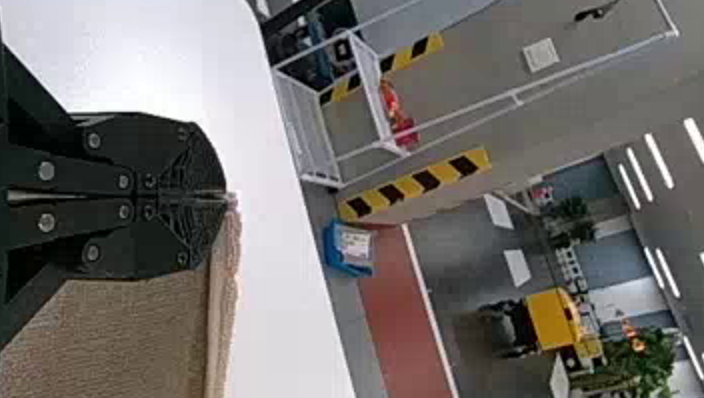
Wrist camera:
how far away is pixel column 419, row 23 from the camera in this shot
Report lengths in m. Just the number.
2.20
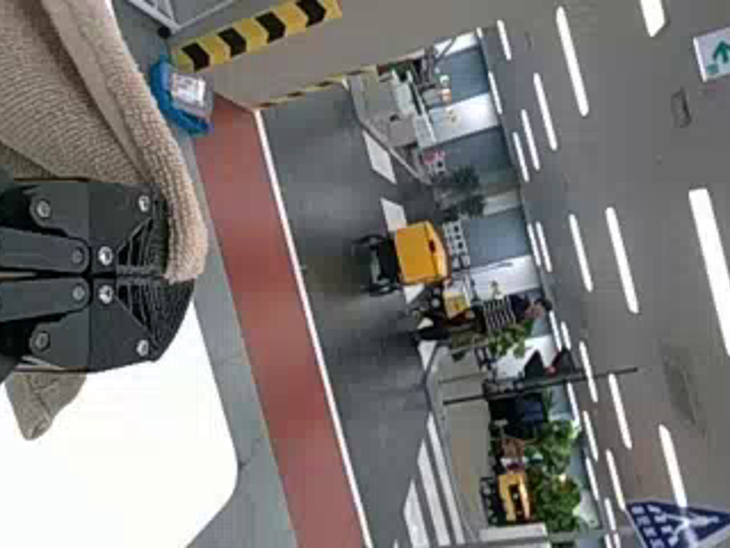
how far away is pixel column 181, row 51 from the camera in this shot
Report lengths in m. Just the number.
2.20
